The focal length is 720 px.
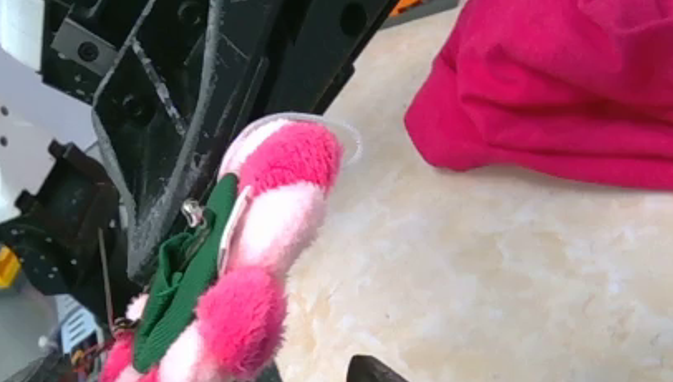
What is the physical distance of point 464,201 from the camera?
0.481m

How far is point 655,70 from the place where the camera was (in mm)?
396

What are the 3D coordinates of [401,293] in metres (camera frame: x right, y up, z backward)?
(0.039, -0.064, -0.453)

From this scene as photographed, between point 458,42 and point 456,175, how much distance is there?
0.316 feet

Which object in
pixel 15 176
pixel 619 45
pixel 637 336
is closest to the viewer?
pixel 637 336

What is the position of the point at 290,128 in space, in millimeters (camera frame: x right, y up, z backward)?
(-8, 11, -126)

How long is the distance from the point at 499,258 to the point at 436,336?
6.0 cm

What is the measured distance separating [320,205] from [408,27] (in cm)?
55.6

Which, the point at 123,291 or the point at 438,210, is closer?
the point at 438,210

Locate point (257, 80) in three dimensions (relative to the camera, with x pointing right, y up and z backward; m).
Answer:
(-0.018, 0.025, -0.167)

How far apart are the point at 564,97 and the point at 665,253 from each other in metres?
0.109

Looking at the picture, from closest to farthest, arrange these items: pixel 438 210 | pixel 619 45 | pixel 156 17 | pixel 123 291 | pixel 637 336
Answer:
pixel 156 17 → pixel 637 336 → pixel 619 45 → pixel 438 210 → pixel 123 291

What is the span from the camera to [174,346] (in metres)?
0.114

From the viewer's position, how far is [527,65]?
0.449 meters

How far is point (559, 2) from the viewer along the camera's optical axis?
1.450 feet

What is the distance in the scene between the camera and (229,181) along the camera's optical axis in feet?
0.426

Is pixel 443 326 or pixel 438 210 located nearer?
pixel 443 326

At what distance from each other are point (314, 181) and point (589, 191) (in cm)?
35.5

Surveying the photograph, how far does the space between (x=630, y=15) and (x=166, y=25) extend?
294 mm

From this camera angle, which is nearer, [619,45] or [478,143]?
[619,45]

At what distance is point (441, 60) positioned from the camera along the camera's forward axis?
0.539 metres

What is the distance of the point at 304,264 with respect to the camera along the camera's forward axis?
51.2cm

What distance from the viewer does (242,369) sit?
10.6cm
